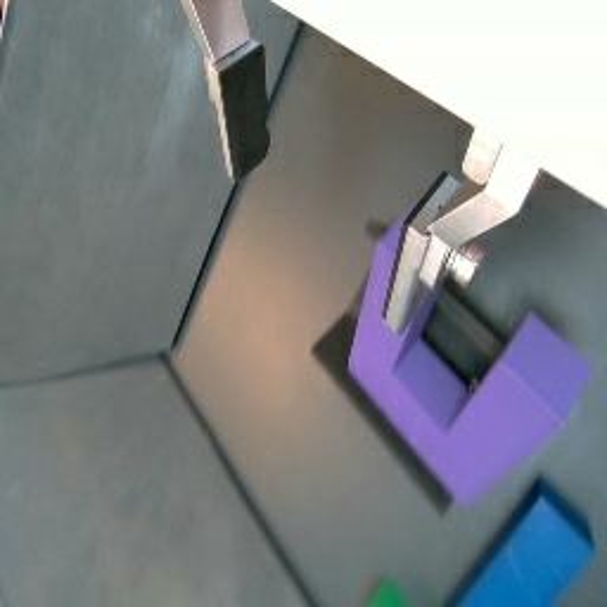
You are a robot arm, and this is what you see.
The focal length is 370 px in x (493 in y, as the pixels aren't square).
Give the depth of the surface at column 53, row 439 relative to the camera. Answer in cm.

about 37.6cm

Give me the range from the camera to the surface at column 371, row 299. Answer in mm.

about 213mm

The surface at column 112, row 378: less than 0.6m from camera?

yes

